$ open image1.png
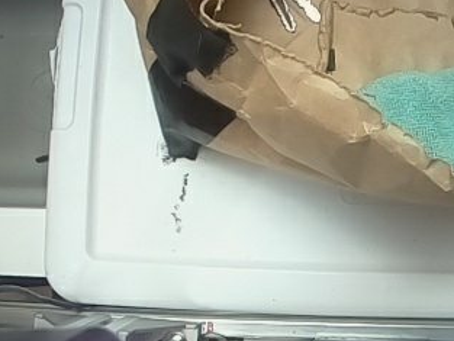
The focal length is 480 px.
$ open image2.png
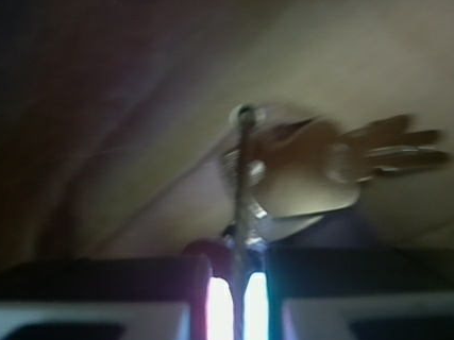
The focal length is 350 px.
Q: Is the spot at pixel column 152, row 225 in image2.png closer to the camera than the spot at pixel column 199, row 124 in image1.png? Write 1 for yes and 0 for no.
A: 1
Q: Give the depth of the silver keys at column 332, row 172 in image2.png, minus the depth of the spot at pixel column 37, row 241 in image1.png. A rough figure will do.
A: -225 mm
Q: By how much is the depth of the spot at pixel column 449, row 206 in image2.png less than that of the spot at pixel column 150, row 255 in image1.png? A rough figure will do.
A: 209 mm
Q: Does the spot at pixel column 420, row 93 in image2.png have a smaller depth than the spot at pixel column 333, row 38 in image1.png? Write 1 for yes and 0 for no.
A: 1
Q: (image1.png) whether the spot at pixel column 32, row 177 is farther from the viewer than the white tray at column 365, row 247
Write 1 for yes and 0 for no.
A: 1
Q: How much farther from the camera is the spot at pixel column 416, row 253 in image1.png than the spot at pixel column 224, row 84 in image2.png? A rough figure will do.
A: 169 mm
